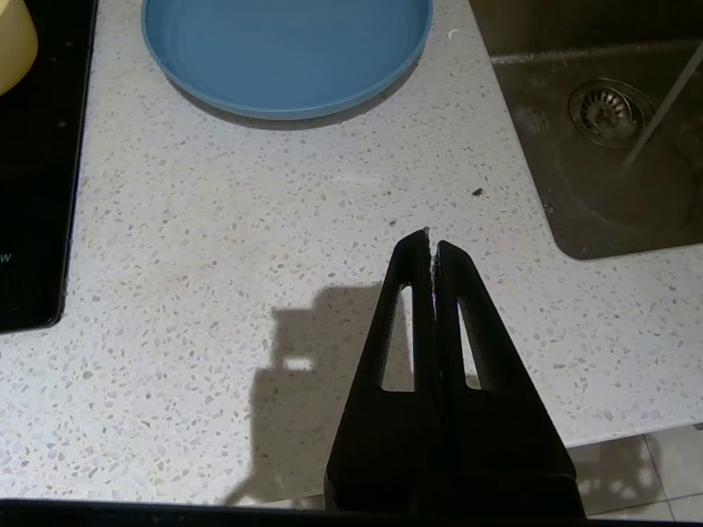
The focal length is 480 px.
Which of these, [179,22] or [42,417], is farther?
[179,22]

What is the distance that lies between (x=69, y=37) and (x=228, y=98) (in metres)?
0.133

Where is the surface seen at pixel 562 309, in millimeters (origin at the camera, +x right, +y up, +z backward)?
(121, -27, -263)

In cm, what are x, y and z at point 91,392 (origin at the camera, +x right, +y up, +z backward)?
(-13.4, -6.7, -25.1)

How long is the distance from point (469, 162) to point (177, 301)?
0.660 feet

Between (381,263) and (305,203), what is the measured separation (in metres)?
0.062

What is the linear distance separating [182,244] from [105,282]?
47mm

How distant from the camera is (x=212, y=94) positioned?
0.324 meters

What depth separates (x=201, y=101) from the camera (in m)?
0.334

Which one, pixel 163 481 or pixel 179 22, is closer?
pixel 163 481

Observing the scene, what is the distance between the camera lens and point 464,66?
34.1 centimetres

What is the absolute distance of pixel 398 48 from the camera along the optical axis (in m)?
0.335

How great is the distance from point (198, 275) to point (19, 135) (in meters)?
0.156

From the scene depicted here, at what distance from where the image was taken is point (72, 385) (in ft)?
0.831

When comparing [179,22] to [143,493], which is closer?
[143,493]

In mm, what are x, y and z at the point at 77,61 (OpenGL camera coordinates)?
(-191, 141, -342)

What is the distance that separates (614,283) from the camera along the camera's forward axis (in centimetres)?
26.9

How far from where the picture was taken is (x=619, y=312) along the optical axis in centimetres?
26.1

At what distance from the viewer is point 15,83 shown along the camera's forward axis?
0.331 meters

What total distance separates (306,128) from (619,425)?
259 mm

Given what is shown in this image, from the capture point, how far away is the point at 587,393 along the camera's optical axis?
24.1 cm
